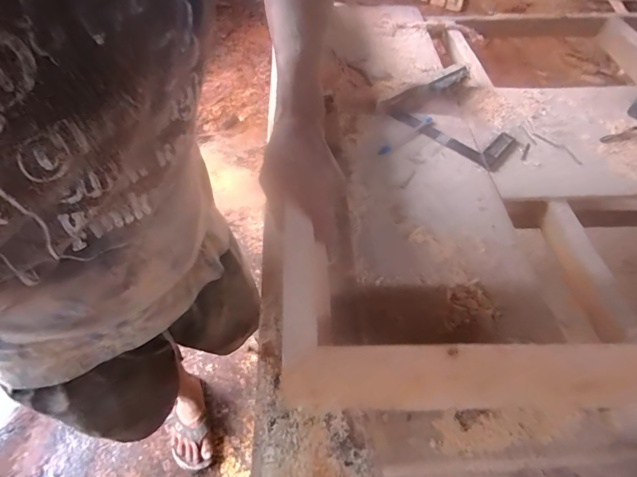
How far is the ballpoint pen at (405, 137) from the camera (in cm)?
66.0
